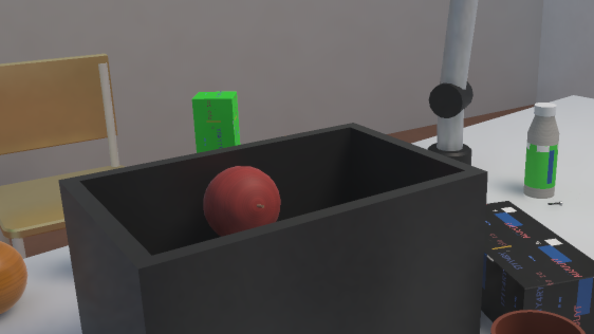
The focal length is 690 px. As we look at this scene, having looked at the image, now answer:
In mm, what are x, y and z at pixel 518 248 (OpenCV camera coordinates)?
(219, 81, 670)

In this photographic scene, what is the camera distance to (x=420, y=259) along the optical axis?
56.2cm

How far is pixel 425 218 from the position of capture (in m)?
0.553

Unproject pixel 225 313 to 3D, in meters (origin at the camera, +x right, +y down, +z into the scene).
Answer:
(-0.048, 0.099, 0.478)

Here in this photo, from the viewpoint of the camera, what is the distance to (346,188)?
74.3 cm

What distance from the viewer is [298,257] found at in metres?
0.497

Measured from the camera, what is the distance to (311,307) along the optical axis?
0.515m

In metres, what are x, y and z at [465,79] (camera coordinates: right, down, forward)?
(0.257, -0.133, 1.041)

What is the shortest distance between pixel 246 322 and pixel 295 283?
0.043 metres

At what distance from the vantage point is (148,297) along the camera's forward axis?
1.460 ft

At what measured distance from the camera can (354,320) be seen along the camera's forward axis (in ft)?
1.777

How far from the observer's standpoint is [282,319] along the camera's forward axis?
1.656ft

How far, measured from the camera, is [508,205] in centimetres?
77.6
